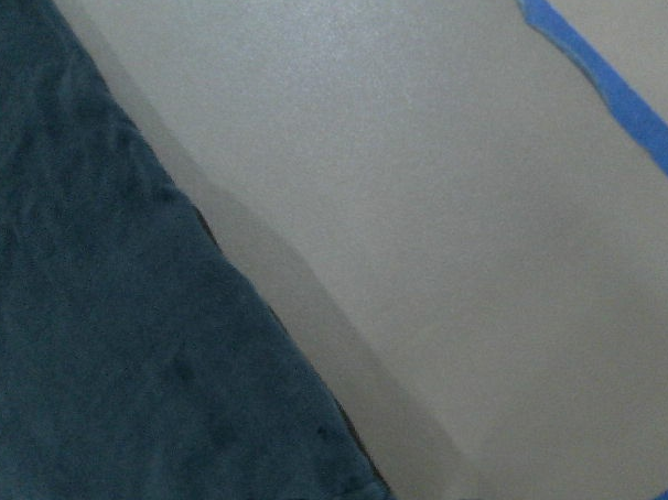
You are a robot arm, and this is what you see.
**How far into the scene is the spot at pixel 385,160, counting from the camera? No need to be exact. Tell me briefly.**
That's 178 millimetres.

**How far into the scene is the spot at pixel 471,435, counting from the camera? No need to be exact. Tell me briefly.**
That's 160 millimetres.

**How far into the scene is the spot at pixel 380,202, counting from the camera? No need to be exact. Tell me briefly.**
That's 176 millimetres.

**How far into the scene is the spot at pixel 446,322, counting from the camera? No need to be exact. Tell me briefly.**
That's 166 millimetres.

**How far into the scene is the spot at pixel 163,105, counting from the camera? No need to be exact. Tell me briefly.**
That's 203 millimetres.

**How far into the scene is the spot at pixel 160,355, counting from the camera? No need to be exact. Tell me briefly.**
That's 186 millimetres.

